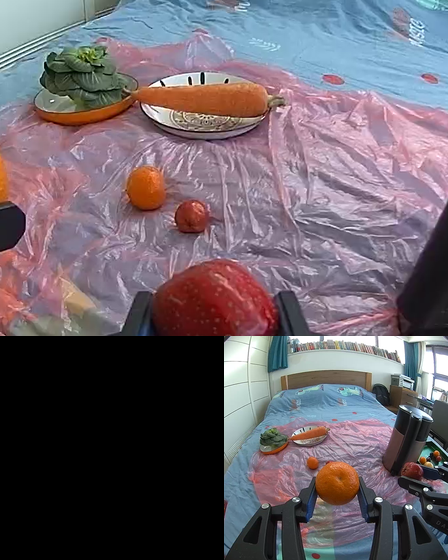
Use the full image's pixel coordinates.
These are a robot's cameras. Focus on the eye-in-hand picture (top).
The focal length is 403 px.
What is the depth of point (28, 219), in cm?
38.2
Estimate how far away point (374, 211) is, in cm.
38.8
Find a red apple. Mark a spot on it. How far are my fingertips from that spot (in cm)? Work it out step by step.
Where the fingertips would meet: at (217, 307), depth ≈ 12.9 cm
Red apple: at (214, 319), depth ≈ 9.9 cm
Forward = object depth - fingertip depth = 9.9 - 12.9 = -3.0 cm
Right of the fingertips ≈ -0.1 cm
Down from the fingertips ≈ -0.5 cm
Distance = sqrt(forward^2 + right^2 + down^2) = sqrt((-3.0)^2 + (-0.1)^2 + (-0.5)^2) = 3.0 cm
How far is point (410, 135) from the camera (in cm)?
52.3
